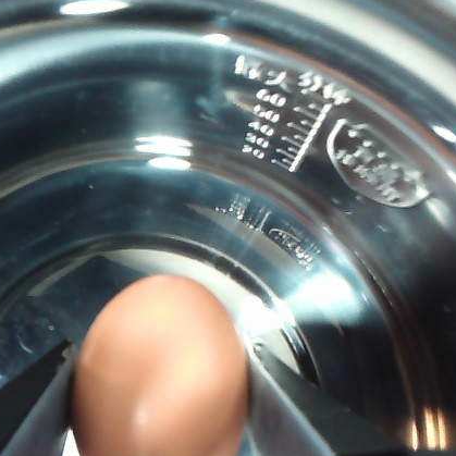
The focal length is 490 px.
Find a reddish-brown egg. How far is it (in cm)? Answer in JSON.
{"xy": [159, 383], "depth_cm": 10.0}
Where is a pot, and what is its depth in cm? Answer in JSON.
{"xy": [135, 106], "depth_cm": 12.9}
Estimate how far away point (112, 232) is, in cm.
16.6
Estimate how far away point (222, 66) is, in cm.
11.4
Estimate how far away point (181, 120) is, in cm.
13.4
